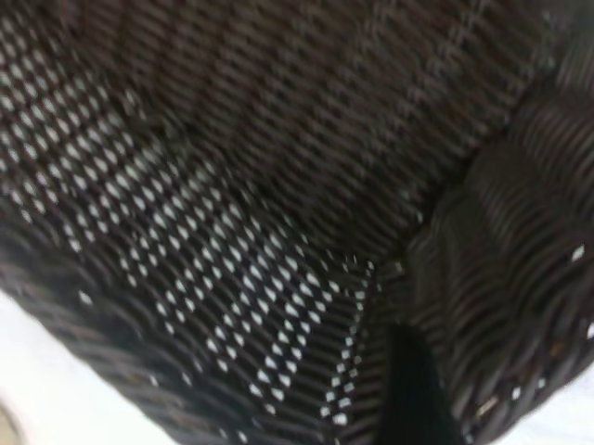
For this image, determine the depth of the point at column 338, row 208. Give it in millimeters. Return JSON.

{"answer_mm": 231}

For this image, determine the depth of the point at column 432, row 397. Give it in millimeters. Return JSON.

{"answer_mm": 95}

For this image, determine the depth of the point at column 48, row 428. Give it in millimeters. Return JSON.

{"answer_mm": 372}

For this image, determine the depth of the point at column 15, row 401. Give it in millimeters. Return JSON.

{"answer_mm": 377}

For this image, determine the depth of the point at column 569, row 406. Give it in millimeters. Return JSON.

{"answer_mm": 228}

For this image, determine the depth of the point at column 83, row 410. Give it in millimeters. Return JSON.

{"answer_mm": 351}

